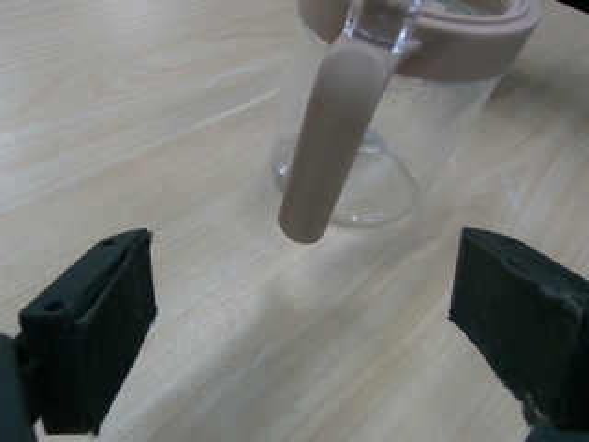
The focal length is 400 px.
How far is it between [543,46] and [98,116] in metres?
0.365

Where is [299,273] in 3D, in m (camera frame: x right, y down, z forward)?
(0.002, 0.021, 0.164)

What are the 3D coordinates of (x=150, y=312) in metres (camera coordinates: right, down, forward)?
(-0.035, 0.022, 0.095)

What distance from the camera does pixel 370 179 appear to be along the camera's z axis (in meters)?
0.162

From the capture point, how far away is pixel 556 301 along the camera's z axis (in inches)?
2.69

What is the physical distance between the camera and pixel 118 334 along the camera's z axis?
7.6 centimetres

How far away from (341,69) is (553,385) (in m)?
0.082

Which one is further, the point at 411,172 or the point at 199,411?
the point at 411,172

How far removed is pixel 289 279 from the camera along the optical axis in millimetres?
161

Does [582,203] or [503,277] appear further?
[582,203]

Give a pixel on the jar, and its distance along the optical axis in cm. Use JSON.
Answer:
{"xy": [361, 120], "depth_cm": 10.8}

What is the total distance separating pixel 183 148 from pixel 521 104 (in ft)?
0.773

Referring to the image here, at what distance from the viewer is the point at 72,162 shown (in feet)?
0.585

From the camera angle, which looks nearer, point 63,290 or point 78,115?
point 63,290

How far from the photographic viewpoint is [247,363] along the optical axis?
0.137 metres

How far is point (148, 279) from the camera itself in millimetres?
93

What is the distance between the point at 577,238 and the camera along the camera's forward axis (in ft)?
0.681

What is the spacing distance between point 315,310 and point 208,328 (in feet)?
0.135
